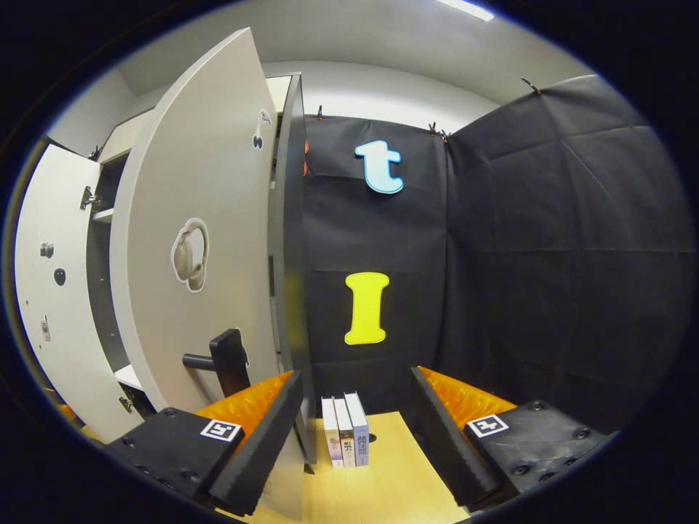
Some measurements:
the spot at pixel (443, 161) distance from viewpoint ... 895 mm.
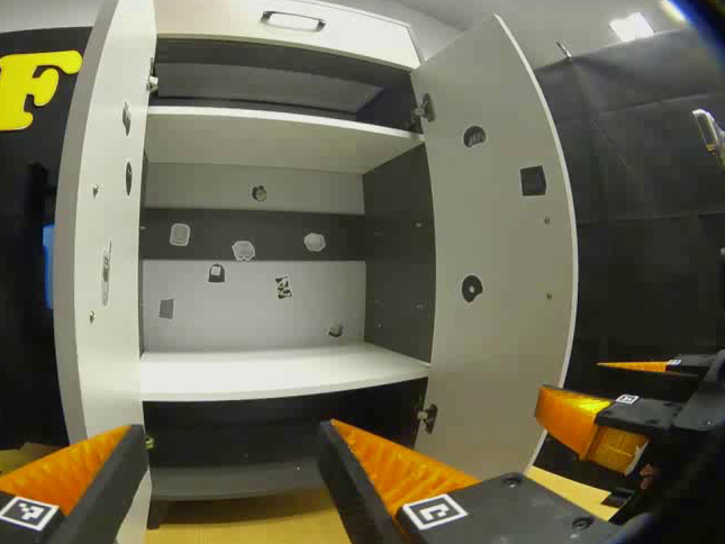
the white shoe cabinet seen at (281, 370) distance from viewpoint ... 536 mm.
